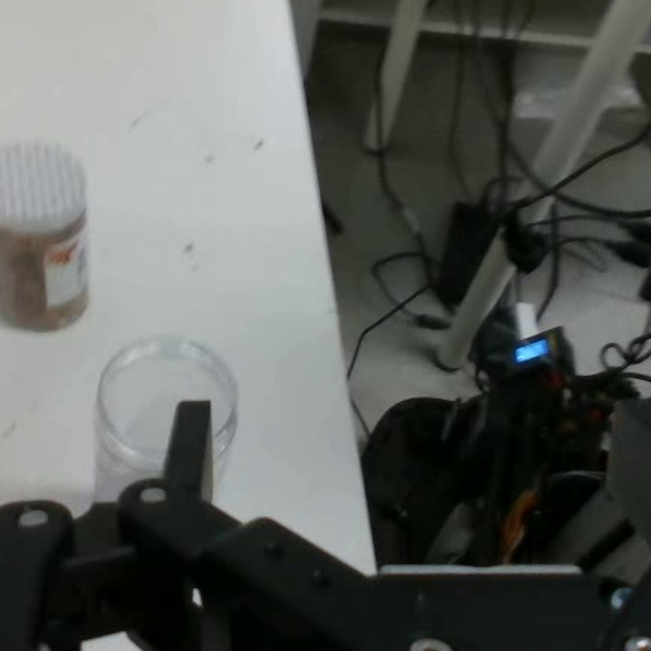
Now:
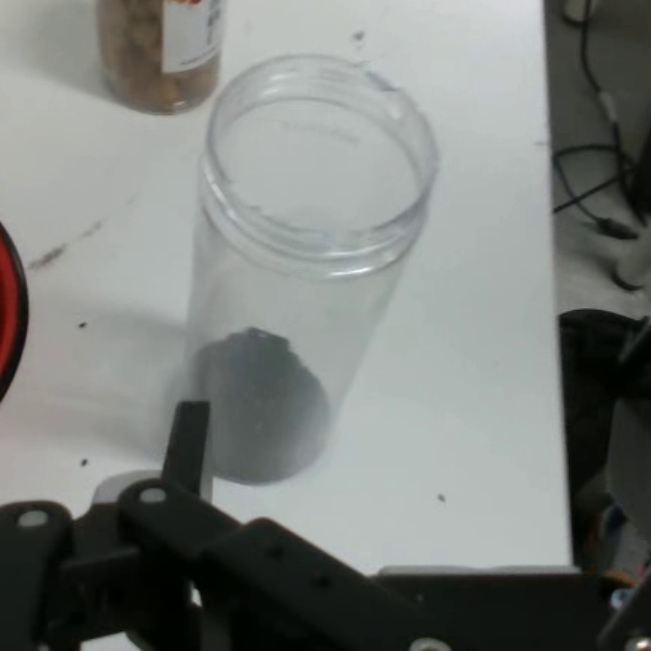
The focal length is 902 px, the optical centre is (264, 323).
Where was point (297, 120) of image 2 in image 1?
[150, 376]
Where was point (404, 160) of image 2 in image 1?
[218, 390]
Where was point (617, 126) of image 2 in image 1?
[420, 235]
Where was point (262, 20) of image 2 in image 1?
[115, 245]
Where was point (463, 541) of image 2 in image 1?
hidden
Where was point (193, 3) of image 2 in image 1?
[66, 262]
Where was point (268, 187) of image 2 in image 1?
[138, 420]
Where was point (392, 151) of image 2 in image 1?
[210, 386]
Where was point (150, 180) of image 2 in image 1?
[48, 384]
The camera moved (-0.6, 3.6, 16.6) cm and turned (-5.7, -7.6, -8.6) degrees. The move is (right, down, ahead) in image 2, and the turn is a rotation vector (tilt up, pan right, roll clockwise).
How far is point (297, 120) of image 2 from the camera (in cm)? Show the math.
Same point in image 1: (150, 376)
Lens distortion: small
Without the rotation = (150, 376) rotated by (5.7, 7.6, 8.6) degrees = (270, 278)
Parallax in y = 278 - 120 = 158 px
Pixels from centre = 278 - 323 = -45 px
Depth = (focal length × move down - pixels from centre × move ahead) / parallax = (902 × 3.6 - (-45) × 16.6) / 158 = (3247.2 - (-747)) / 158 = 3994.2 / 158 = 25.3 cm
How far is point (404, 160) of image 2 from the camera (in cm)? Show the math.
Same point in image 1: (218, 390)
Lens distortion: small
Without the rotation = (218, 390) rotated by (5.7, 7.6, 8.6) degrees = (335, 302)
Parallax in y = 302 - 160 = 142 px
Pixels from centre = 302 - 323 = -21 px
Depth = (focal length × move down - pixels from centre × move ahead) / parallax = (902 × 3.6 - (-21) × 16.6) / 142 = (3247.2 - (-348.6)) / 142 = 3595.8 / 142 = 25.3 cm
